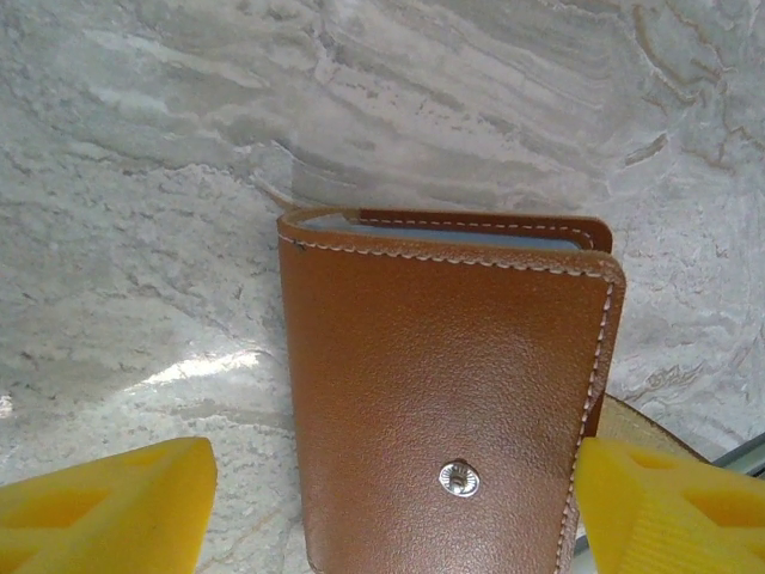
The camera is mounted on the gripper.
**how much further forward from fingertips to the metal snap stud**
Approximately 0.7cm.

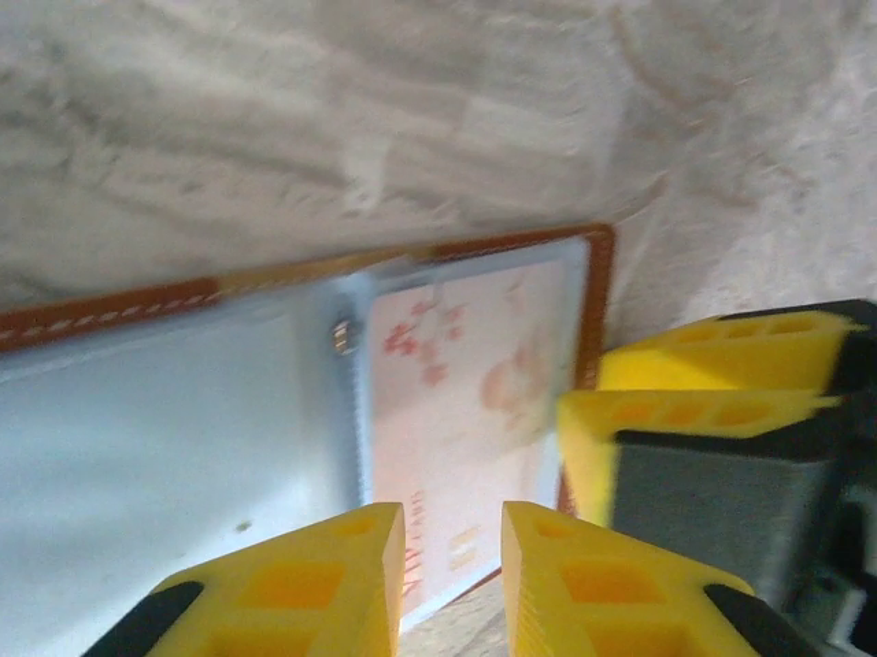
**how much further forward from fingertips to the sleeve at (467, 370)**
Approximately 3.9cm.

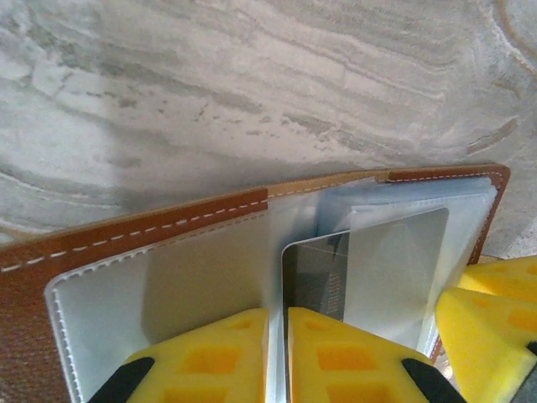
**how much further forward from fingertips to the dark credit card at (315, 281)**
Approximately 0.5cm.

